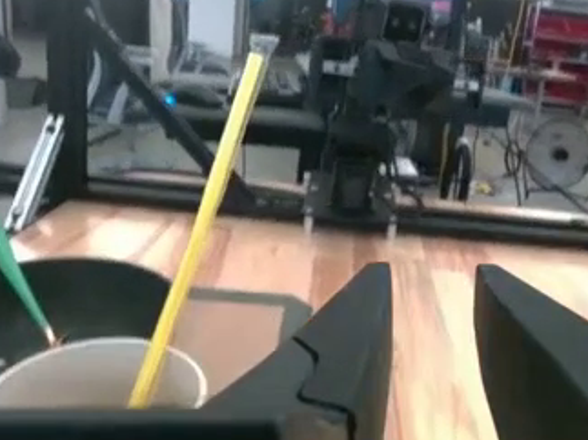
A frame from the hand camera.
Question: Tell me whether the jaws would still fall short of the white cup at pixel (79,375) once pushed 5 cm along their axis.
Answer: Yep

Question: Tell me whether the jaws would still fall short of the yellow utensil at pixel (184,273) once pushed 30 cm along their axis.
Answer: Nope

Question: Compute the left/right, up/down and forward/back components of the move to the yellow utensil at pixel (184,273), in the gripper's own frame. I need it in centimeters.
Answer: It's 10.3 cm to the left, 7.9 cm down and 15.0 cm forward in the gripper's frame.

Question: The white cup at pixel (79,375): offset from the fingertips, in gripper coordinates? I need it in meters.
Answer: The hand-frame displacement from the fingertips to the white cup at pixel (79,375) is 0.143 m to the left, 0.112 m down and 0.116 m forward.

